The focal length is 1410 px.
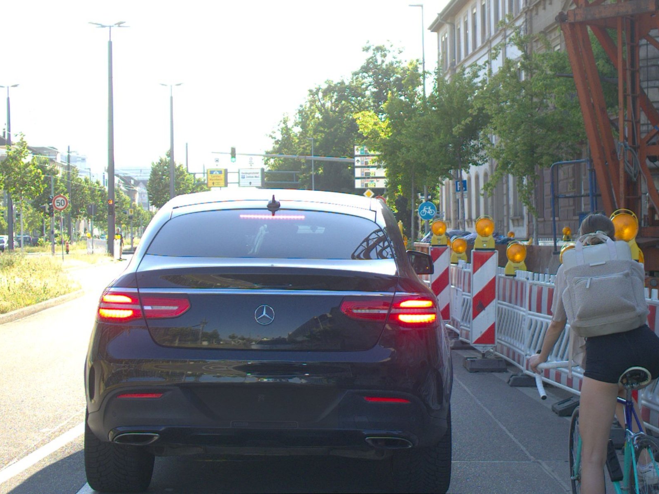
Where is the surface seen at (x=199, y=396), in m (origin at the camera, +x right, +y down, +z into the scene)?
(-0.65, 0.74, 7.05)

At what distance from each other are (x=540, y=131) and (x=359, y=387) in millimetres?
24265

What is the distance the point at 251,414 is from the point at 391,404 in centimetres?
70

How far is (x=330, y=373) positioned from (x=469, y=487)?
71.6 inches

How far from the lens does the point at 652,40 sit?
15729 millimetres

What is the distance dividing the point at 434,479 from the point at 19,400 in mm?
5675

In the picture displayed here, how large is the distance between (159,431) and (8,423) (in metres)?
4.12

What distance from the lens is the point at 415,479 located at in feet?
25.2

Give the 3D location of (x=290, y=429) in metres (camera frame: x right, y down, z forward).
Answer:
(-0.19, 0.89, 6.95)

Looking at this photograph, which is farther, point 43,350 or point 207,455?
point 43,350

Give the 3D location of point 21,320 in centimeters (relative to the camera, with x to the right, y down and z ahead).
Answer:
(-483, 114, 2215)

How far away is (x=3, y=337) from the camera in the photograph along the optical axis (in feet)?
62.4

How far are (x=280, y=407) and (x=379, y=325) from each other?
0.65 m

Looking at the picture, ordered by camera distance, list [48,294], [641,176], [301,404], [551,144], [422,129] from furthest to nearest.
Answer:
[422,129] > [551,144] > [48,294] > [641,176] > [301,404]

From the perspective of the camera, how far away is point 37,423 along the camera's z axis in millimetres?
10805

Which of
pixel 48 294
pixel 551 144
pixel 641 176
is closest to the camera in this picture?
pixel 641 176

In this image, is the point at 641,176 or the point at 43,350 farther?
the point at 43,350

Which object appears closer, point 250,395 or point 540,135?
point 250,395

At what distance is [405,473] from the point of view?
7669mm

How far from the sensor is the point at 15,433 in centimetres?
1034

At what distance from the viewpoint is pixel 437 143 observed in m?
42.9

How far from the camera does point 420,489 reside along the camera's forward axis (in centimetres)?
709

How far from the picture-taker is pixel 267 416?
6.99 metres
